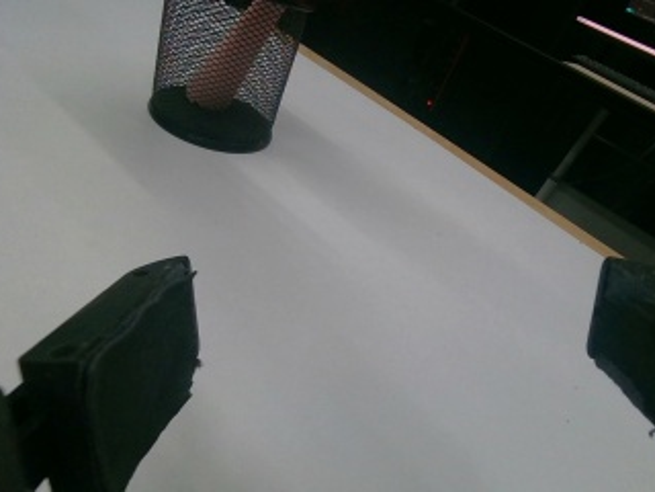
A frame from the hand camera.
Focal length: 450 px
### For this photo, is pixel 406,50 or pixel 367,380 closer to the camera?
pixel 367,380

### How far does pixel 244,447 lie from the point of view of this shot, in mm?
around 148mm

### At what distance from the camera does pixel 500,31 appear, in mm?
around 1018mm

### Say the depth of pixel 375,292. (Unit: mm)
around 233mm

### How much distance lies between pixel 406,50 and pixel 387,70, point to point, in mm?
around 91mm

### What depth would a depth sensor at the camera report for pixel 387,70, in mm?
around 1552mm

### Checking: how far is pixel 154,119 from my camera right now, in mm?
around 292mm

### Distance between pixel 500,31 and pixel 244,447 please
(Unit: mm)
around 1126mm

